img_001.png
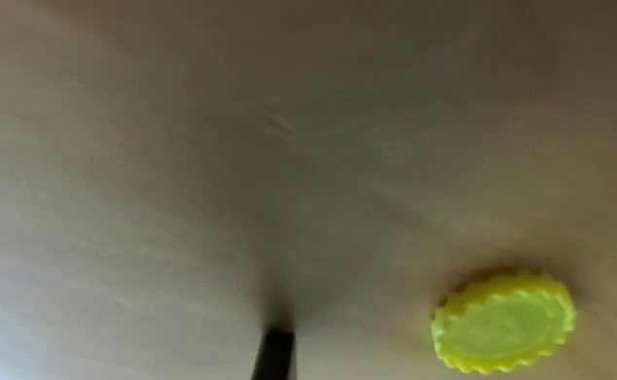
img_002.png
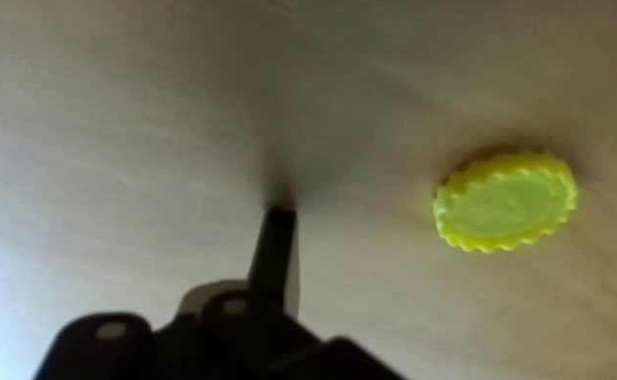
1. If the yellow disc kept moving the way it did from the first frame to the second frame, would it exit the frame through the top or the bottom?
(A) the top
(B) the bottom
(A) the top
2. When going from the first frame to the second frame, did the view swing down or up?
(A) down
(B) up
(A) down
